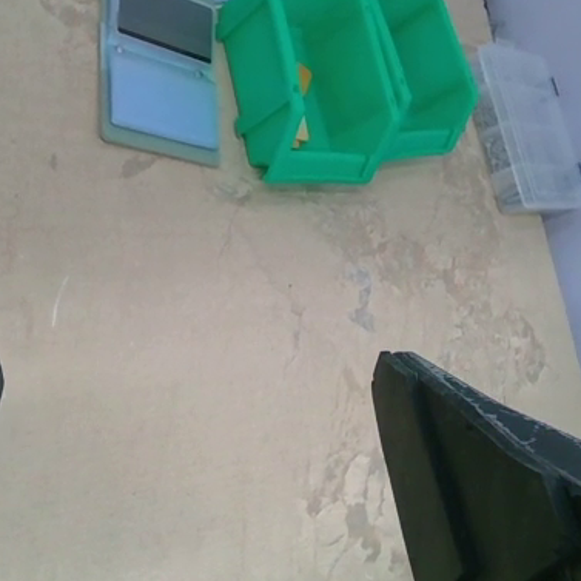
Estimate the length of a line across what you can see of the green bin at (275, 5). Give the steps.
Physical size ≈ 13.5 cm
Opposite edges: (232, 83), (382, 51)
Apparent size = √((382 - 232)² + (83 - 51)²) = 153 px
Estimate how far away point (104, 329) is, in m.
0.451
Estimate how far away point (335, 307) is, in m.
0.579
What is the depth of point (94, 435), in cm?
42.7
